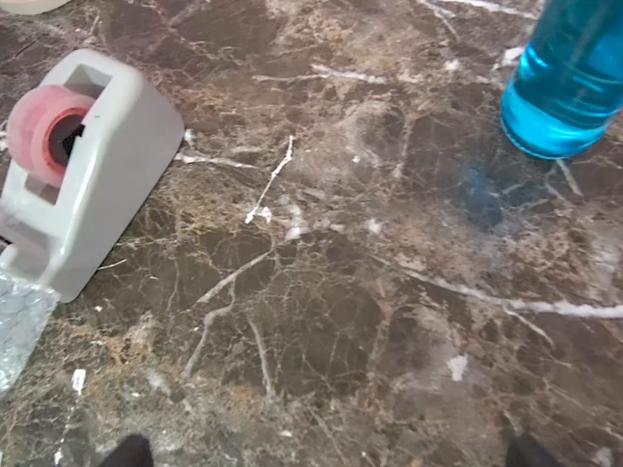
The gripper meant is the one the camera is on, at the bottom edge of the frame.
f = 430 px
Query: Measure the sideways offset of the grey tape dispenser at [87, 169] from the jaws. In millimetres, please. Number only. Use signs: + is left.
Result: +119
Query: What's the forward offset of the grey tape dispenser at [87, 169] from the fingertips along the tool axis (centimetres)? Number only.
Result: 13.6
